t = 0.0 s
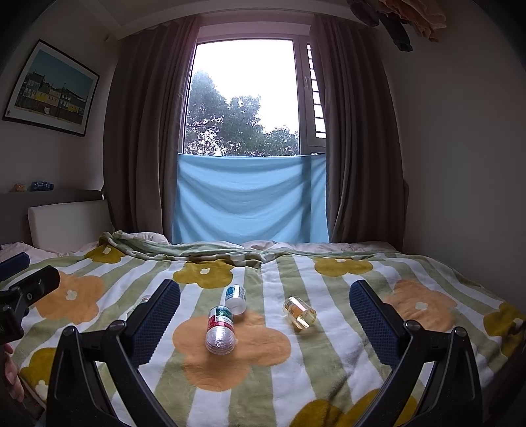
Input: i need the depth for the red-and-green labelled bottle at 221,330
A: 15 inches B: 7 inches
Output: A
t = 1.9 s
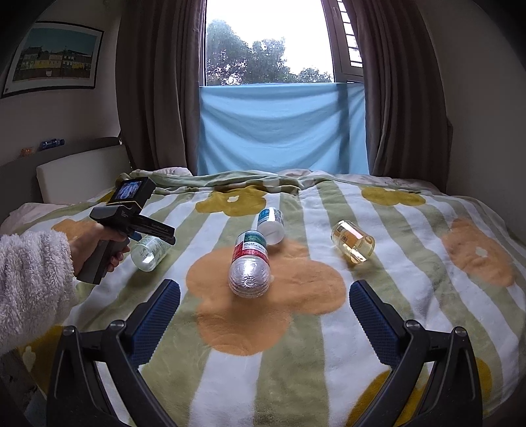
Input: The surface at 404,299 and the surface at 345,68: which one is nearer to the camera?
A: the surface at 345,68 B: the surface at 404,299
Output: B
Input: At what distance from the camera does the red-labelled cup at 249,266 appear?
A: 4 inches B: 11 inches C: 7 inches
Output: B
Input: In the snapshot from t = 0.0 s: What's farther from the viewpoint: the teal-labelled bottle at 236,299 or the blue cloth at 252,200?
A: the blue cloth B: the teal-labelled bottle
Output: A
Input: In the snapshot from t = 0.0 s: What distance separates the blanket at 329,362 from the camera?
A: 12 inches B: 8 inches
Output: A
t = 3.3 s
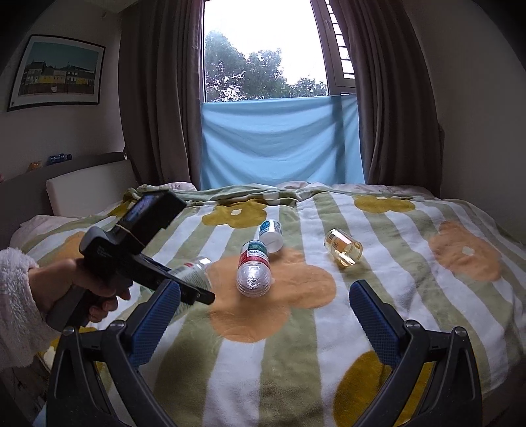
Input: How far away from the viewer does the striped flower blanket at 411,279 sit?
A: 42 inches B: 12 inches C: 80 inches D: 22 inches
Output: B
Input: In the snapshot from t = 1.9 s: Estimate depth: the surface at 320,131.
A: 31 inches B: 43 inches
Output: B
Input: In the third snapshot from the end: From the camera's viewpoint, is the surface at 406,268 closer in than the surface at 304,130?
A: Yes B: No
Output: A
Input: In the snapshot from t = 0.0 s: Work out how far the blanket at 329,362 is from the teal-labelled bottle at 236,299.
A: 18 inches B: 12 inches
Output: B
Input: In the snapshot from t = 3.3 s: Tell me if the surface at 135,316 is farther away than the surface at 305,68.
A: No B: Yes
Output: A
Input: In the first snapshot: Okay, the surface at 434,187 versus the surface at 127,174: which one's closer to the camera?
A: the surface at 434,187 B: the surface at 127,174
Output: A
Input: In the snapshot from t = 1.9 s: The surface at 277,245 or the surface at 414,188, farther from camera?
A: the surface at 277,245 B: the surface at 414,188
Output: B
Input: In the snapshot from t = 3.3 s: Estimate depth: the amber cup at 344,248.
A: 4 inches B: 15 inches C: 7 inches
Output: B
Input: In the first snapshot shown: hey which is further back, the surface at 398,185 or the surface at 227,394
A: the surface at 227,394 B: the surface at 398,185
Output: B
